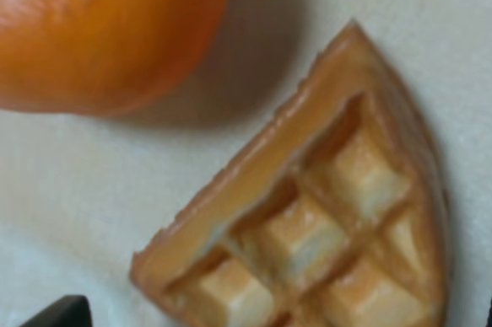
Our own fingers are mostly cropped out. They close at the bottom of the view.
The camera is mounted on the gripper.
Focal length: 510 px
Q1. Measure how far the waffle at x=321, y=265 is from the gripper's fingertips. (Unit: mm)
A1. roughly 20mm

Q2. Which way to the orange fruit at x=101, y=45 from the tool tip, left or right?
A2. I'm going with left.

